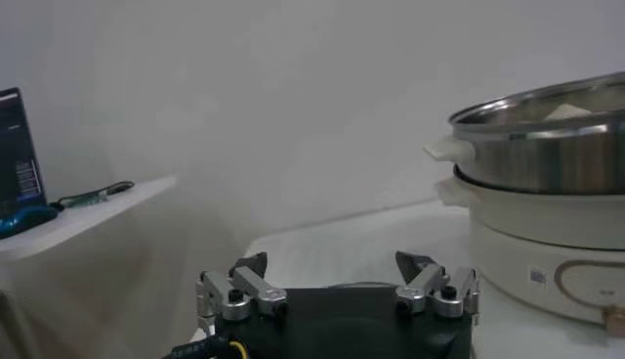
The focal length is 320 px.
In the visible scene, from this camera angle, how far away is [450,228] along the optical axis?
1.992ft

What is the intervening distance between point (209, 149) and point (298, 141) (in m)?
0.22

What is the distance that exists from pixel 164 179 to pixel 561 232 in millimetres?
748

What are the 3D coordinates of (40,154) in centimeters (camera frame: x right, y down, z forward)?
(-71.1, -7.2, 82.0)

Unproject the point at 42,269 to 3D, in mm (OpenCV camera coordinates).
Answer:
(-797, 254, 926)

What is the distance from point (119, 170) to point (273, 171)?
401mm

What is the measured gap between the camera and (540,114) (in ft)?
1.62

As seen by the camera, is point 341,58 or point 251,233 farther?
point 251,233

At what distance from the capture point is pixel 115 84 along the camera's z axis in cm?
75.5

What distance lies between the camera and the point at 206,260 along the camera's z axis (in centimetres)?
86.4

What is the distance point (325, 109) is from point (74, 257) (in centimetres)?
82.0

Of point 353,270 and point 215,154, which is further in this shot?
point 215,154

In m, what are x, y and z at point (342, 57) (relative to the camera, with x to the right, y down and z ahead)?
(0.058, -0.272, 0.695)

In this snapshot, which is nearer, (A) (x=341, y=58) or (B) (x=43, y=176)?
(A) (x=341, y=58)

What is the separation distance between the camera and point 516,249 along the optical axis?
0.35 metres

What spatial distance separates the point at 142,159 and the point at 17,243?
42.4 centimetres

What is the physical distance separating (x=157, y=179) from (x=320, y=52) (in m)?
0.51

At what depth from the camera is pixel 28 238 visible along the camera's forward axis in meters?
0.42

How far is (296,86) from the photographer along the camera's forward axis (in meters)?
0.72

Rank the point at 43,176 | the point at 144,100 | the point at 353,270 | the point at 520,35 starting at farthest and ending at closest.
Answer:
the point at 43,176 > the point at 144,100 > the point at 520,35 > the point at 353,270

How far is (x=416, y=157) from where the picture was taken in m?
0.74

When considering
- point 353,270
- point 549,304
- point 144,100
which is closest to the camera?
point 549,304

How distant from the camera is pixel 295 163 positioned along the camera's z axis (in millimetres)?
768
